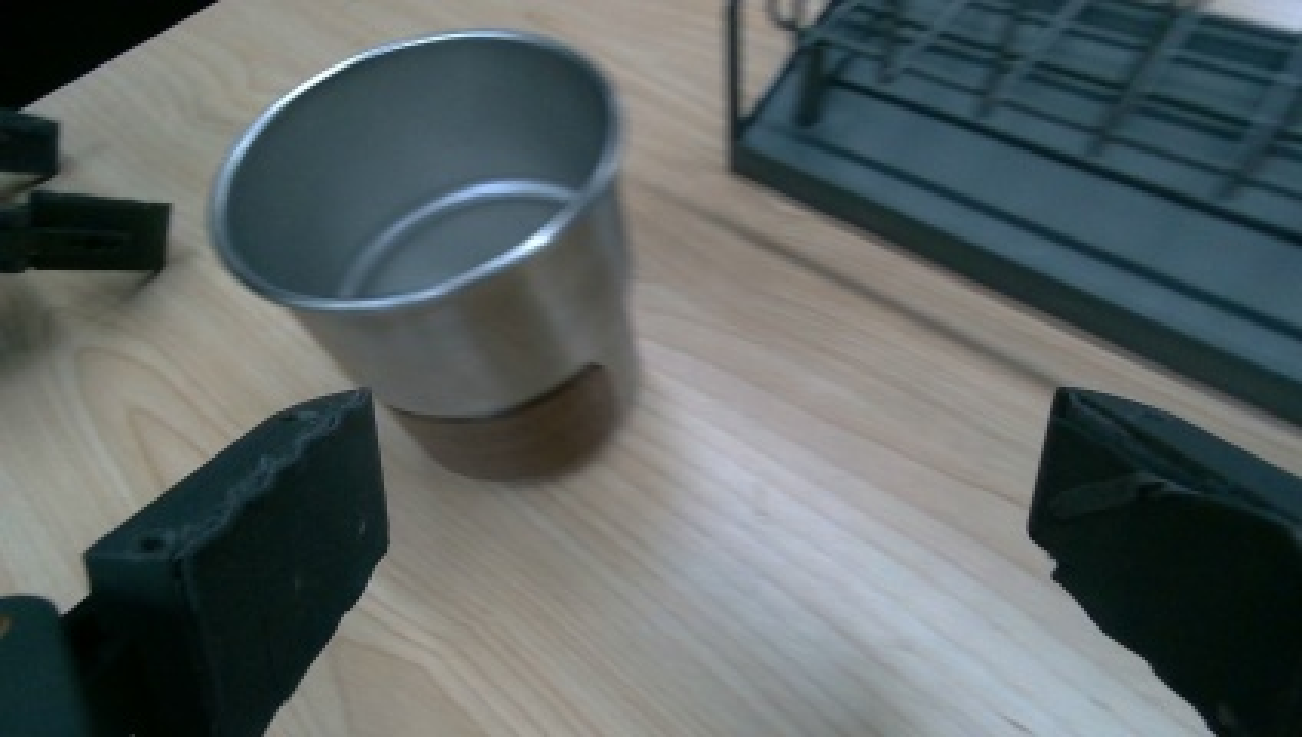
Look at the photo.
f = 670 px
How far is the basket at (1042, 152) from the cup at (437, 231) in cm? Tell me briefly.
The real-world distance between the basket at (1042, 152) and the cup at (437, 231) is approximately 17 cm.
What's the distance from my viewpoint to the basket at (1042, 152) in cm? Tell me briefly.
The basket at (1042, 152) appears at a camera distance of 19 cm.
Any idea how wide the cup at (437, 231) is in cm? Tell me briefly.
The estimated width of the cup at (437, 231) is 7 cm.
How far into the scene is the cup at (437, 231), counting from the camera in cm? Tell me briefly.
In camera coordinates, the cup at (437, 231) has a depth of 17 cm.
